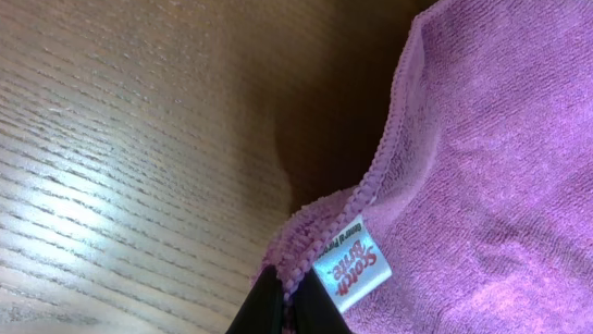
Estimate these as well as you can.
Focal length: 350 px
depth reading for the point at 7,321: 15.0 cm
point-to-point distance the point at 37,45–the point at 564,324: 30.1 cm
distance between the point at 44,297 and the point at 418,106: 18.6 cm
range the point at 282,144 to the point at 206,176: 3.7 cm
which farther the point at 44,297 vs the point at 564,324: the point at 564,324
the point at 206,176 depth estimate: 15.7 cm
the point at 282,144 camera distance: 16.3 cm
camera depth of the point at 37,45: 13.0 cm
